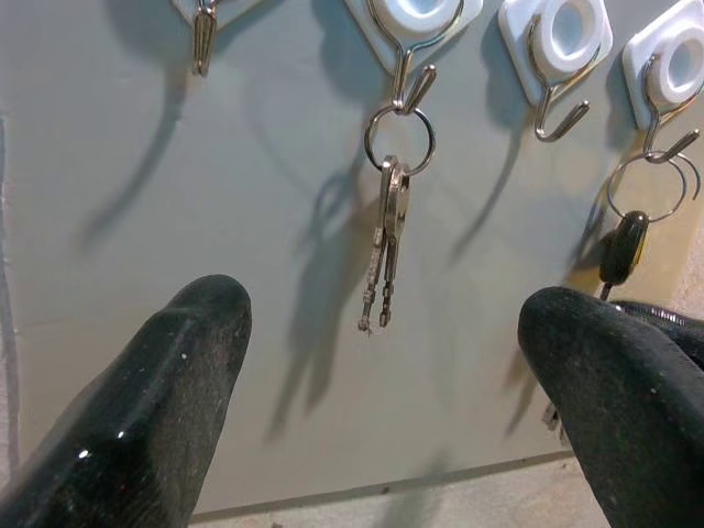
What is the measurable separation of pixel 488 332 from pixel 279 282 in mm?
99

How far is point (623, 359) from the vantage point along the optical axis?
70 millimetres

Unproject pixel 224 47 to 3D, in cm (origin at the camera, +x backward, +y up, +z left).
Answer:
(-13.2, 6.3, 4.0)

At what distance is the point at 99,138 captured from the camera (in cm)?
12.9

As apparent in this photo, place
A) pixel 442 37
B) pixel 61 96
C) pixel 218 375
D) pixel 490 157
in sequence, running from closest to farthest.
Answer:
pixel 218 375 → pixel 61 96 → pixel 442 37 → pixel 490 157

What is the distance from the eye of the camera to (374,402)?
0.640 ft

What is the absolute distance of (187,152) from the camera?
0.452 feet

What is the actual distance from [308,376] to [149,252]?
77 millimetres

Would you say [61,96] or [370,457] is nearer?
[61,96]

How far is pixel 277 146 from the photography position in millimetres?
146

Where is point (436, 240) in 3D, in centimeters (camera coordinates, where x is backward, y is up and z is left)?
(-17.8, 0.9, -3.0)

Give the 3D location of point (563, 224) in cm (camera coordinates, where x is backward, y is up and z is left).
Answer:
(-19.8, 1.7, -8.9)

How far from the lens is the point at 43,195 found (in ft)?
0.42

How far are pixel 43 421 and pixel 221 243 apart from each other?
0.279ft

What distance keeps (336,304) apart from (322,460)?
0.07 metres

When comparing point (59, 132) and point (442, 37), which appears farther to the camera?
point (442, 37)

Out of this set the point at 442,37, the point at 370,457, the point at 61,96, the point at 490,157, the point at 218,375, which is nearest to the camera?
the point at 218,375

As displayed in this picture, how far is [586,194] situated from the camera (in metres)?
0.20

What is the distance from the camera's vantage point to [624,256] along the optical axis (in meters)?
0.20

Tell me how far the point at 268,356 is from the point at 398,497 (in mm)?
109

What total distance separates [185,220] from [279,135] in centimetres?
4.1

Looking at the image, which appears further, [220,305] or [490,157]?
[490,157]

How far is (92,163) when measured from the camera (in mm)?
130
